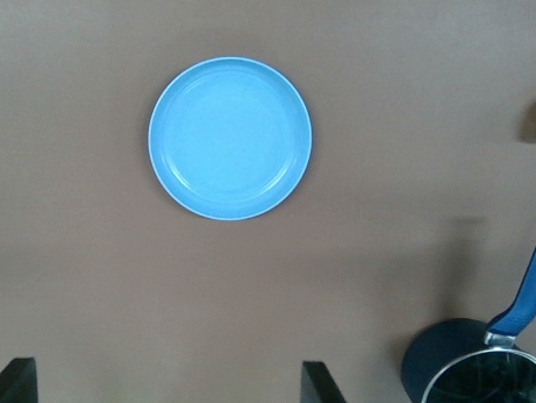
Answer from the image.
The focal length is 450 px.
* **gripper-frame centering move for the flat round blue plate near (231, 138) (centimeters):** right by 5; up by 10
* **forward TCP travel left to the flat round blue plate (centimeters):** 41
